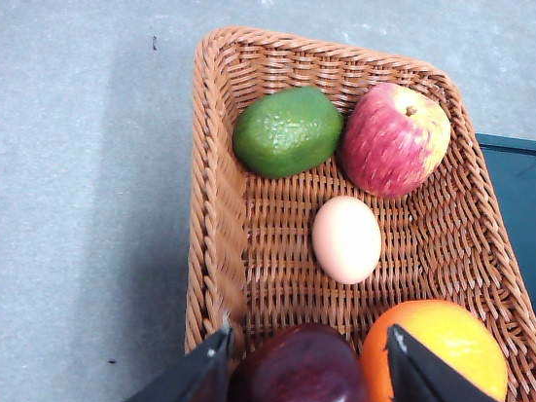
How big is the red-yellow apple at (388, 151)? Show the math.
Physical size ≈ 7.6 cm
Edges: (369, 192), (418, 92)
Size in the image = √((418 - 369)² + (192 - 92)²) = 111 px
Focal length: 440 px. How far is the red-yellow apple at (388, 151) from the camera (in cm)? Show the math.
Depth = focal length × physical size / size in the image = 440 × 7.6 / 111 = 30.1 cm
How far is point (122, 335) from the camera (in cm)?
25.4
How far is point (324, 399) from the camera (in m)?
0.199
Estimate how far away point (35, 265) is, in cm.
25.8
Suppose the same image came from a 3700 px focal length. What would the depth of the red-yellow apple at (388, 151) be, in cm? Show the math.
Depth = focal length × physical size / size in the image = 3700 × 7.6 / 111 = 253.3 cm
